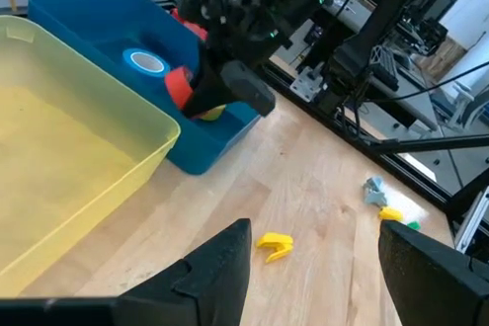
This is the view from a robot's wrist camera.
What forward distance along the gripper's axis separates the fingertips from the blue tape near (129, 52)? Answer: 34.9 centimeters.
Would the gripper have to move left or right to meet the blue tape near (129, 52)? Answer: Left.
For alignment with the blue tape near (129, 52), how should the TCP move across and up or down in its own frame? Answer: Left 21.3 centimeters and up 6.2 centimeters.
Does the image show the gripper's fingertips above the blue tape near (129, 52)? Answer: No.
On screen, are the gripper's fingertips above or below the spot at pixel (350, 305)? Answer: Above.
